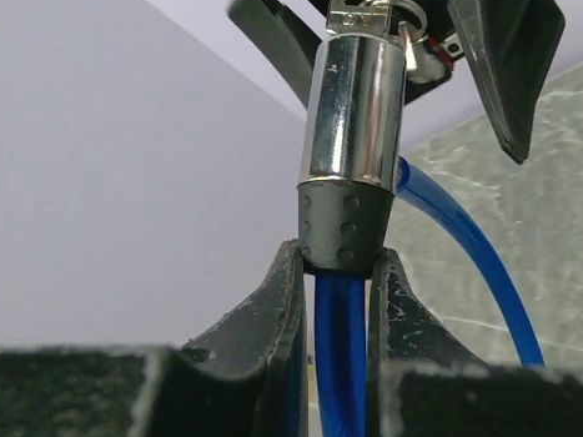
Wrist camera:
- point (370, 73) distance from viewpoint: 13 centimeters
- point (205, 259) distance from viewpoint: 91 centimeters
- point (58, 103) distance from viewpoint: 84 centimeters
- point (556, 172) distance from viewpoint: 72 centimeters
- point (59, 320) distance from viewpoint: 76 centimeters
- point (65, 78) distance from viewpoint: 86 centimeters
